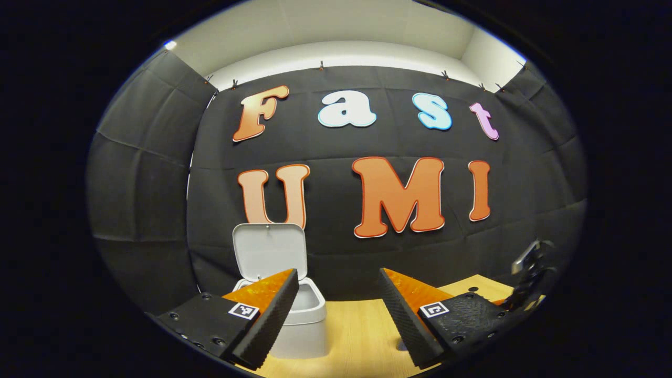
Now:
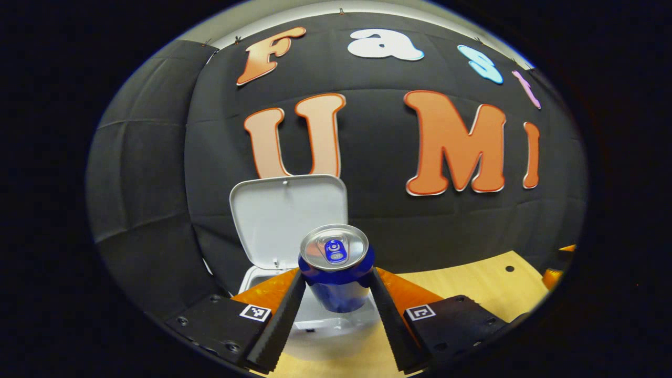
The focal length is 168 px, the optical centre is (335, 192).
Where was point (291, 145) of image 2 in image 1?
[272, 200]
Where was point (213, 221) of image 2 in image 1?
[207, 250]
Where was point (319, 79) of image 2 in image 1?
[294, 149]
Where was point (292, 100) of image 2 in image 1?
[274, 164]
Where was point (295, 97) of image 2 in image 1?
[276, 163]
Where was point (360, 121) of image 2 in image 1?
[320, 184]
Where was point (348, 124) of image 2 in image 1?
[312, 187]
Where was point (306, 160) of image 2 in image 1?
[283, 212]
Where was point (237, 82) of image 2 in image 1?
[233, 138]
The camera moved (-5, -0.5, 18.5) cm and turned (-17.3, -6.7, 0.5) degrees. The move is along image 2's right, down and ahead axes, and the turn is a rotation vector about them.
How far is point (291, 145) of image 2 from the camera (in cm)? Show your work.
Match in image 1: (272, 200)
Lens distortion: too large to triangulate
Depth ≈ 44.6 cm
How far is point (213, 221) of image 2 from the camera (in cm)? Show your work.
Match in image 1: (207, 250)
Lens distortion: too large to triangulate
Depth ≈ 50.8 cm
